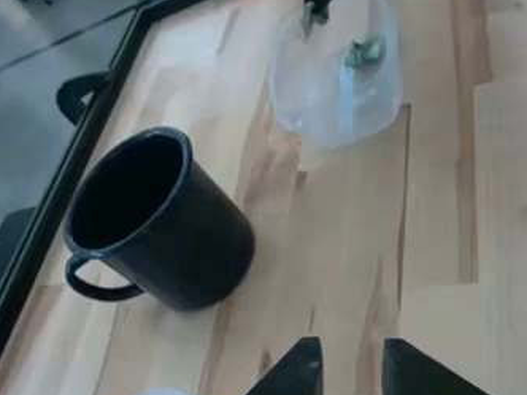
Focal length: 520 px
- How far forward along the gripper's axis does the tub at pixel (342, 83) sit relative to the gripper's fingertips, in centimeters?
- Around 35.1 cm forward.
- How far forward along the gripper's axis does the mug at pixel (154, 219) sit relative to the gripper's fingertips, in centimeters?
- Around 18.9 cm forward.
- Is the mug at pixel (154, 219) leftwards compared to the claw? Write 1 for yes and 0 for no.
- 1
